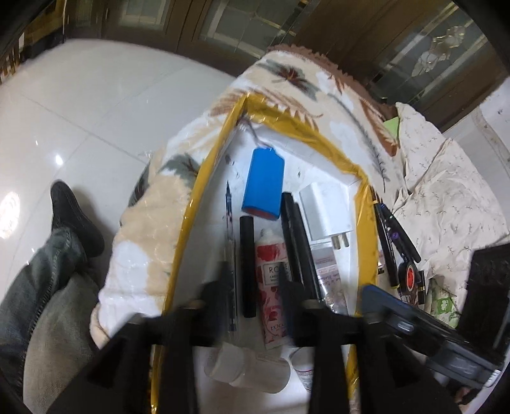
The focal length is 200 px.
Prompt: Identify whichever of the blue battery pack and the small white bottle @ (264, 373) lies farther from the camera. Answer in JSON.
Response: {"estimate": "blue battery pack"}

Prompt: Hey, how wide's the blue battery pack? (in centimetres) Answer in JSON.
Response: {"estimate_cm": 3.3}

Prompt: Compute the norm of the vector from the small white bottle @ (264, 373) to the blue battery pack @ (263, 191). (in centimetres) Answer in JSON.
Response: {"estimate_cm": 14.3}

